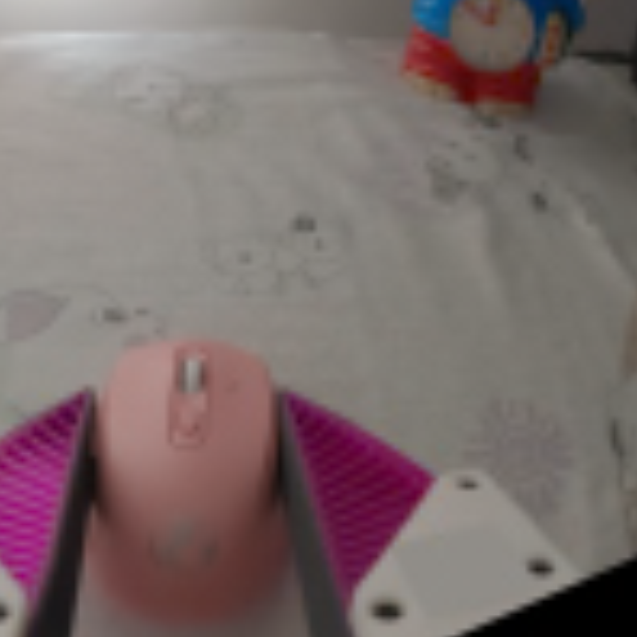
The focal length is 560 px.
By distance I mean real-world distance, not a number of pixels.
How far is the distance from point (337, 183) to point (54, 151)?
6.64 inches

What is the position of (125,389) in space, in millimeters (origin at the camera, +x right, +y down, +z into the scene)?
(-49, 20, 141)

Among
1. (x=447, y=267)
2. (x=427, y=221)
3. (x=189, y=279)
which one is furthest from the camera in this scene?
(x=427, y=221)

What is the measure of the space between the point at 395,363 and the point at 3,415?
16.2cm

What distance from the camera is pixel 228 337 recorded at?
23.8 centimetres

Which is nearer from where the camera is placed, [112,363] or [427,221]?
[112,363]

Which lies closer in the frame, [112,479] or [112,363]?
[112,479]

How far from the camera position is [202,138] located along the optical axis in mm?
324

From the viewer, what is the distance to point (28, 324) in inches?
8.68

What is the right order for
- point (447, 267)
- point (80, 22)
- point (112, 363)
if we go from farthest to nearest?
point (80, 22) > point (447, 267) > point (112, 363)

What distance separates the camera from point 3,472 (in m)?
0.105

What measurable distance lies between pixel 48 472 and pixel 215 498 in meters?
0.038

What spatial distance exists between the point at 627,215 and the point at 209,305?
0.936ft

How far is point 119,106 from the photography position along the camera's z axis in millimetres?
332

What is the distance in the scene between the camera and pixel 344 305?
0.260 meters

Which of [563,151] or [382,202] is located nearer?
[382,202]

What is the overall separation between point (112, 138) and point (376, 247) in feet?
0.560

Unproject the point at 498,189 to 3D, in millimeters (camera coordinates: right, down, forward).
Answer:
(115, -74, 334)

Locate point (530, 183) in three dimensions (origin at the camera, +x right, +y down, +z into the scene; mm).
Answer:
(142, -79, 344)

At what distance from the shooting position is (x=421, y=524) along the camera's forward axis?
0.101 meters

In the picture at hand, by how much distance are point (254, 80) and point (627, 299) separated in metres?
0.293

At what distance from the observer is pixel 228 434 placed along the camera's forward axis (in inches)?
5.38

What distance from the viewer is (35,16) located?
57.1 cm
